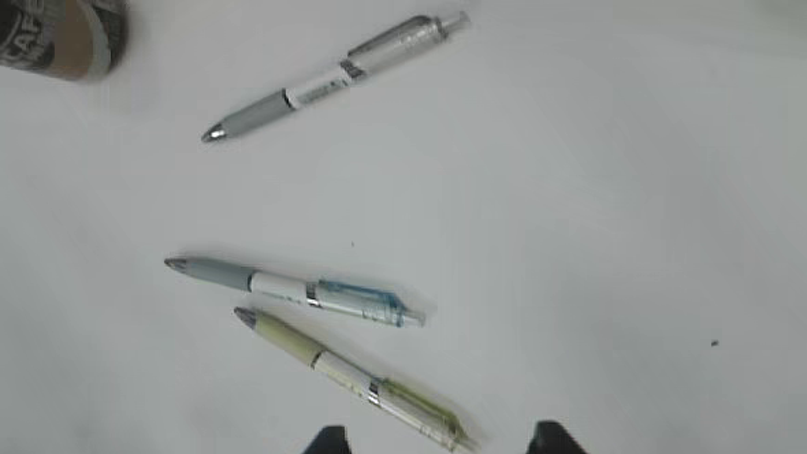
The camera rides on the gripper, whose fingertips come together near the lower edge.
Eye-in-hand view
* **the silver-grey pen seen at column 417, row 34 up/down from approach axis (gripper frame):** up 2 inches
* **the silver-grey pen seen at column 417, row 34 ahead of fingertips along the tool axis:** 9 inches
